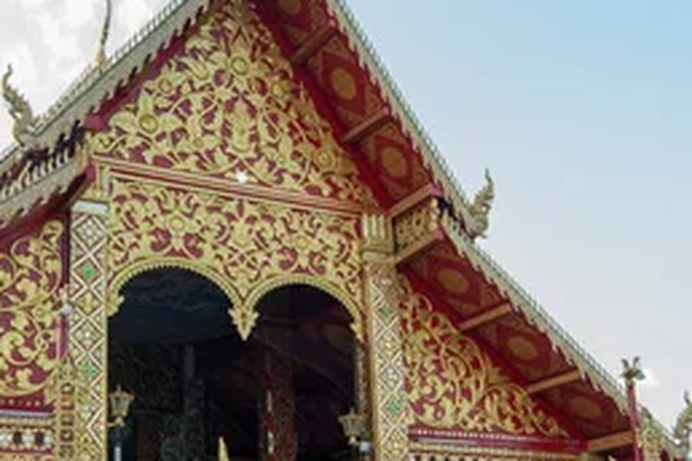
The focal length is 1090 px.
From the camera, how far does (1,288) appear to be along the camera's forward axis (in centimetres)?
1104

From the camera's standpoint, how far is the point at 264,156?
526 inches

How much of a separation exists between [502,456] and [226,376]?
212 inches

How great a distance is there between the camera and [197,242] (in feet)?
40.8

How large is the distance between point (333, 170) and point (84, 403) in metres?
4.63

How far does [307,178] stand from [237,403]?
576cm

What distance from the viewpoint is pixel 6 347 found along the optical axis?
10.9m

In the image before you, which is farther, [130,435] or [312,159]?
[130,435]

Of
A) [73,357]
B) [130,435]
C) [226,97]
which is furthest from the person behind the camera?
[130,435]

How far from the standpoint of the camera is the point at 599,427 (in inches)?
568

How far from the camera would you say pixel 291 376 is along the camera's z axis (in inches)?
611

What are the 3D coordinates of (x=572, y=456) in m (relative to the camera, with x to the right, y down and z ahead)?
(3.03, 3.04, 14.54)

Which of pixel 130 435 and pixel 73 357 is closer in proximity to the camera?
pixel 73 357

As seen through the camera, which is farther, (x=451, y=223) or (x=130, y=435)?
(x=130, y=435)

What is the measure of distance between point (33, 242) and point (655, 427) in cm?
796

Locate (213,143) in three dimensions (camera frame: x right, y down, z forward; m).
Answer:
(-1.59, -1.03, 12.99)

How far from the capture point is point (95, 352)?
36.9 feet

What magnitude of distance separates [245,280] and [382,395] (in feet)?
7.20

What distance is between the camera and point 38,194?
11178mm

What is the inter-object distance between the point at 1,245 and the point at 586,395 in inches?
297

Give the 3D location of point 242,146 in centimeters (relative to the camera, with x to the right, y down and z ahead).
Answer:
(-126, -102, 1322)

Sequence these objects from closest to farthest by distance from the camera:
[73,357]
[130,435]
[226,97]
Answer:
1. [73,357]
2. [226,97]
3. [130,435]

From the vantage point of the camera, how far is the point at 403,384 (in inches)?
526
